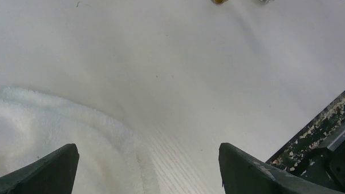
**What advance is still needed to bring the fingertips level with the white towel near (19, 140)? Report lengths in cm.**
3.4 centimeters

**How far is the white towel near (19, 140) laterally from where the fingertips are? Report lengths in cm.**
10.6 centimeters to the left

